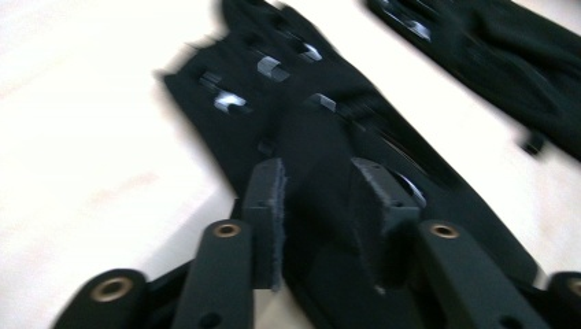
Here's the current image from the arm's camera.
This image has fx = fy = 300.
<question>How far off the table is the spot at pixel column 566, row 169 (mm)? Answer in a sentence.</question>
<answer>Its height is 0 mm.</answer>
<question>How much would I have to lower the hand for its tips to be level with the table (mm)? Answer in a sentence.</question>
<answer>I'd estimate 30 mm.</answer>
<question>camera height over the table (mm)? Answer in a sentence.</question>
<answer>It's 133 mm up.</answer>
